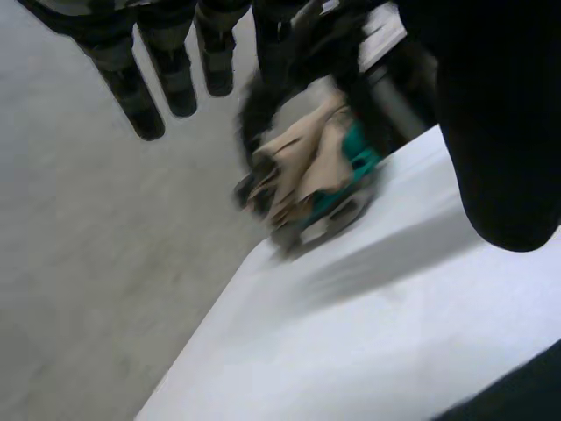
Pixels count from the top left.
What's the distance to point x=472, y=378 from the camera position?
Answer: 206mm
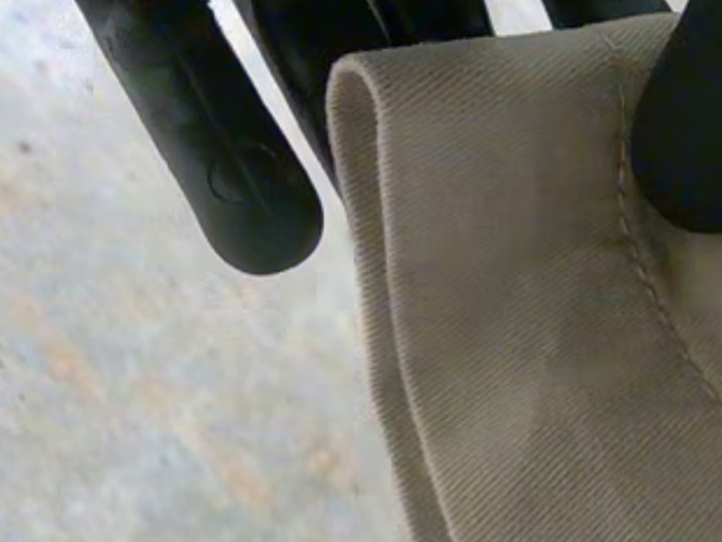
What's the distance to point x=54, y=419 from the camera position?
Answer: 708mm
